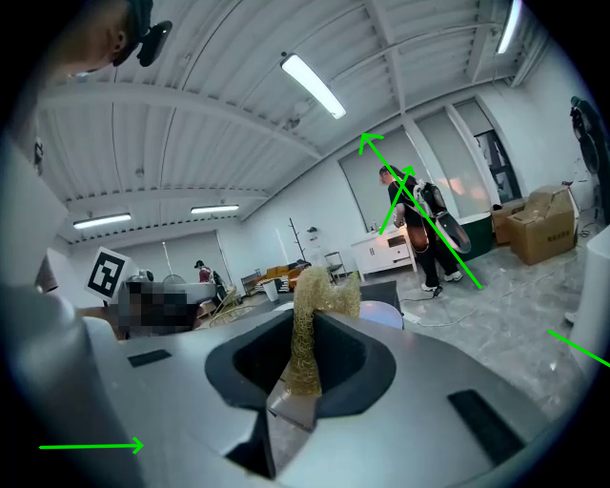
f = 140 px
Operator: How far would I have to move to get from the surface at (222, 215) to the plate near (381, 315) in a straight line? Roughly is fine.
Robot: 17 feet
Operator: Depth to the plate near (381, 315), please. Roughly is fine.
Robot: 1 foot
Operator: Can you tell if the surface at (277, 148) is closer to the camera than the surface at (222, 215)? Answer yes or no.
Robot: yes
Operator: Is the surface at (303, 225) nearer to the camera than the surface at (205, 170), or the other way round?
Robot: the surface at (205, 170)
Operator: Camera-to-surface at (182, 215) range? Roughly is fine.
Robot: 11 feet
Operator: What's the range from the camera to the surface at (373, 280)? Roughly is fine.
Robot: 8 feet
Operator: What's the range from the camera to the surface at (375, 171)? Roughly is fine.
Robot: 9 feet
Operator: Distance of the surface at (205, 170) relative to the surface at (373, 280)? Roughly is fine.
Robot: 12 feet
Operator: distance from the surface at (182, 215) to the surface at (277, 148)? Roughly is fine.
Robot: 10 feet
